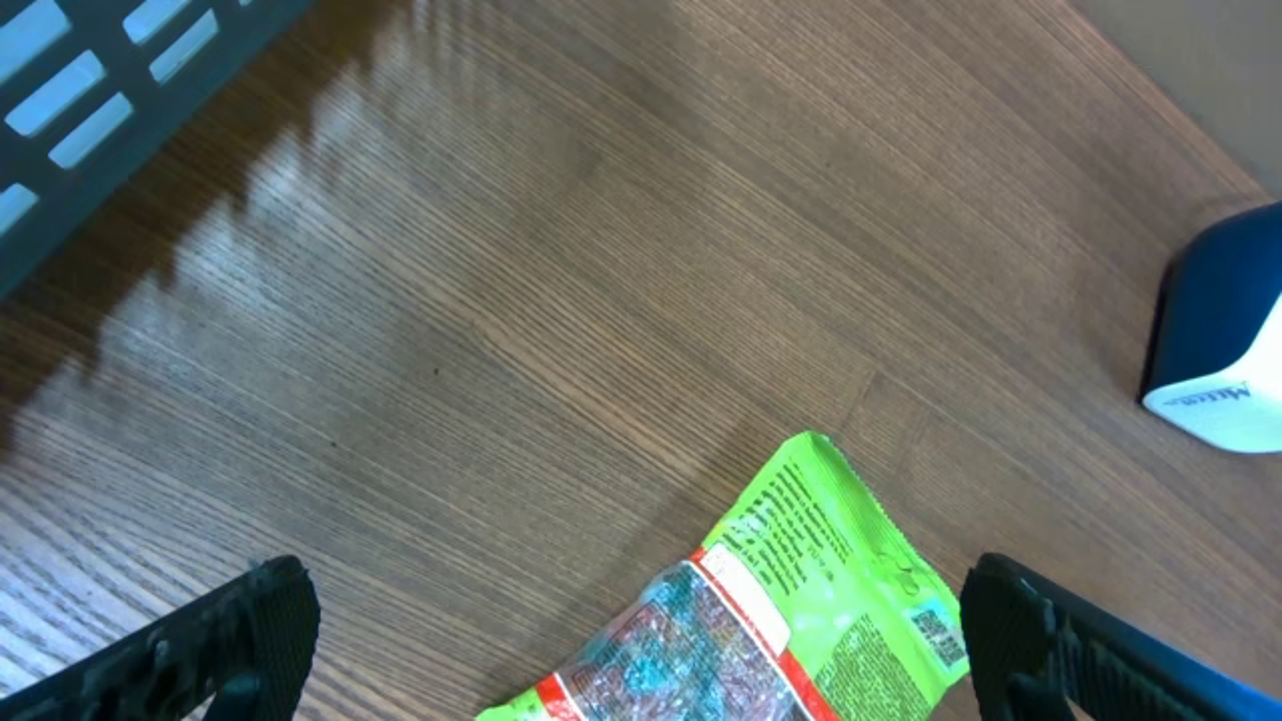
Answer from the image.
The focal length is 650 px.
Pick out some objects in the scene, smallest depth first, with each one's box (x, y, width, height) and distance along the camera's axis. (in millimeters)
dark blue basket: [0, 0, 310, 298]; 170 mm
green plastic packet: [479, 433, 491, 288]; 262 mm
blue and white container: [1142, 204, 140, 249]; 325 mm

